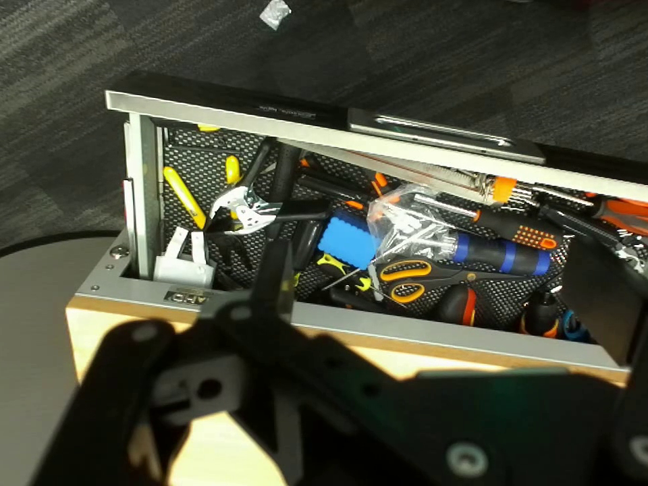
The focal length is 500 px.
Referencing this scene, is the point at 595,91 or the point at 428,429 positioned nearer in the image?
the point at 428,429

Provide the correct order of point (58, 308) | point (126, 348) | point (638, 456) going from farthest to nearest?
point (58, 308) → point (126, 348) → point (638, 456)

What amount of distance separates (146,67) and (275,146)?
36.06 inches

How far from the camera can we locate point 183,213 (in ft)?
1.98

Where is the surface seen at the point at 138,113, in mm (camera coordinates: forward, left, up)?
(499, 181, 127)

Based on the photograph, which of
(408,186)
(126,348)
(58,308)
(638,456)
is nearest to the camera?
(638,456)

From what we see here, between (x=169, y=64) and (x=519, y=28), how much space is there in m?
0.88

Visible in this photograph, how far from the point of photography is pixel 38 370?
1044 mm

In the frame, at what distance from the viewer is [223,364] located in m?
0.10

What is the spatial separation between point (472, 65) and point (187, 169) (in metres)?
0.92

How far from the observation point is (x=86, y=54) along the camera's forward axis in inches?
51.29

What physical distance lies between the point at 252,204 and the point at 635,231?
17.95 inches

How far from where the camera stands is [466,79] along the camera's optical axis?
4.125ft

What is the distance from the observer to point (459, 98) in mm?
1282

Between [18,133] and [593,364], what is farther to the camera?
[18,133]

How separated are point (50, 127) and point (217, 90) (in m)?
1.08

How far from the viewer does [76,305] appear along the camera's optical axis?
55.8cm

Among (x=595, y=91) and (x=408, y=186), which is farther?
(x=595, y=91)

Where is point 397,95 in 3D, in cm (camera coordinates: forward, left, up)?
(129.2, -19.5, 38.8)

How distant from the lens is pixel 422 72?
1258 millimetres

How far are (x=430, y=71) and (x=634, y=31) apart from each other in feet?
1.63

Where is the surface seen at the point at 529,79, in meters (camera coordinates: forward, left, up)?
(1.242, -0.528, 0.419)

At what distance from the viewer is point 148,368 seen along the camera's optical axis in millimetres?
96
